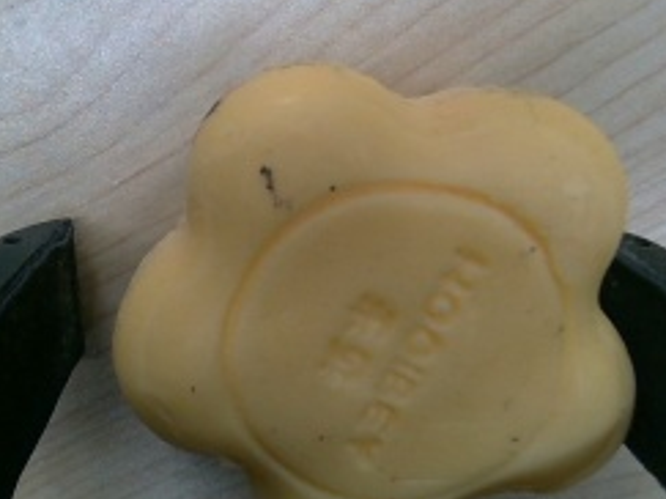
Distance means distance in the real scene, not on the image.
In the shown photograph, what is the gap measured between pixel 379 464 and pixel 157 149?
0.190 ft

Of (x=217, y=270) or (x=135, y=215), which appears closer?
(x=217, y=270)

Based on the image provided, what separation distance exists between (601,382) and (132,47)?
0.252 feet

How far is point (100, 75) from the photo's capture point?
0.088 m

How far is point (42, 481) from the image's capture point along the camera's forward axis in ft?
0.341

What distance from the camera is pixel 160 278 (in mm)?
62

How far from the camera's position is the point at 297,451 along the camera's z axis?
0.062m

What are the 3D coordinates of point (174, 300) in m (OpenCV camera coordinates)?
(-0.017, 0.005, 0.061)

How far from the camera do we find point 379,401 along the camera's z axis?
0.203 feet

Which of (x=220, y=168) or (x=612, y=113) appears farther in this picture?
(x=612, y=113)

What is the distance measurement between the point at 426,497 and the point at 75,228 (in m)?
0.067

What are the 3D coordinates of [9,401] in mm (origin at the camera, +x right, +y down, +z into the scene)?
(-37, 17, 63)

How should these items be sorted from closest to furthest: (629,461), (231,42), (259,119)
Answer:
(259,119) → (231,42) → (629,461)

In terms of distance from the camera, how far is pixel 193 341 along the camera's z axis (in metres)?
0.060

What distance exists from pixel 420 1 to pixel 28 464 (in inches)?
4.09

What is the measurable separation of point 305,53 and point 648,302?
57 millimetres

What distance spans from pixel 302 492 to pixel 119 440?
53 mm

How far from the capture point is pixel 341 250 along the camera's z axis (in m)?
0.058

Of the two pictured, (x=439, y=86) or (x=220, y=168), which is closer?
(x=220, y=168)

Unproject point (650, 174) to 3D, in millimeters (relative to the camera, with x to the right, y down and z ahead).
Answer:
(50, -12, 102)

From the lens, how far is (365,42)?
0.301 ft

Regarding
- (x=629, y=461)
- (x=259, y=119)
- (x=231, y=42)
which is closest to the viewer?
(x=259, y=119)

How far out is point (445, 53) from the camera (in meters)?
0.094
